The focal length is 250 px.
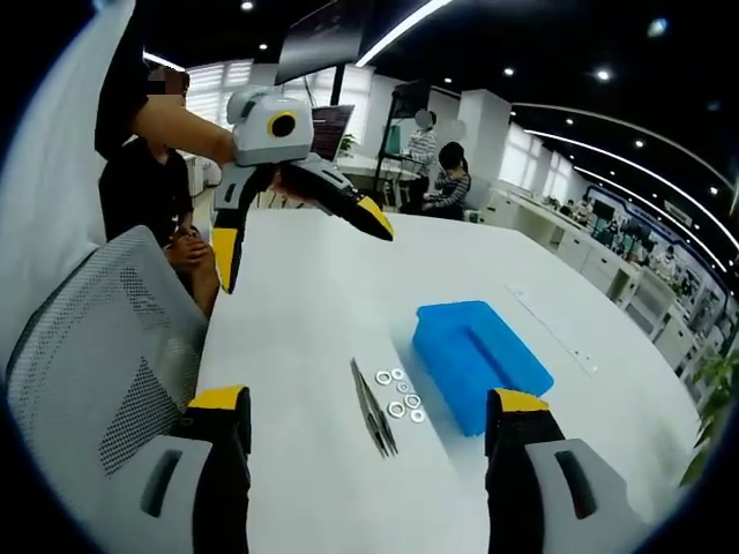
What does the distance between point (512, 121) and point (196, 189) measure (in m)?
6.219

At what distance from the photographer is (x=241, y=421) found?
0.257ft

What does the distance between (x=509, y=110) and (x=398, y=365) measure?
16.100 ft

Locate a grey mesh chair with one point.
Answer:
(104, 335)

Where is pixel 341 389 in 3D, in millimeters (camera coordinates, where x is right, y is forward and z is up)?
(-31, 236, -112)

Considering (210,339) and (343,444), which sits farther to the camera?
(210,339)

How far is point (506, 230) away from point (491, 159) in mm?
3534

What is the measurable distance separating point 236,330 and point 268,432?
5.64 inches

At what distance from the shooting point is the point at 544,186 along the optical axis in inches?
185.56

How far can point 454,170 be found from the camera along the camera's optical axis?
6.456 feet

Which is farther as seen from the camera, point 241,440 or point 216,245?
point 216,245

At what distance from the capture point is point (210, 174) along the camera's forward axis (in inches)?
129.08

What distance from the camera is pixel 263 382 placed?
0.221m

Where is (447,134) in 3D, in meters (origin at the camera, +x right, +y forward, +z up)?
(1.512, 4.010, 2.908)

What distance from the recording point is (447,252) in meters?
0.605

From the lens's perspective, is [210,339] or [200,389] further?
[210,339]

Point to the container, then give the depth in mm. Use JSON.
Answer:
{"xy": [478, 362], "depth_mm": 292}

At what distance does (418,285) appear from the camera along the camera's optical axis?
17.34 inches

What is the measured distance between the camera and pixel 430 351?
0.884ft
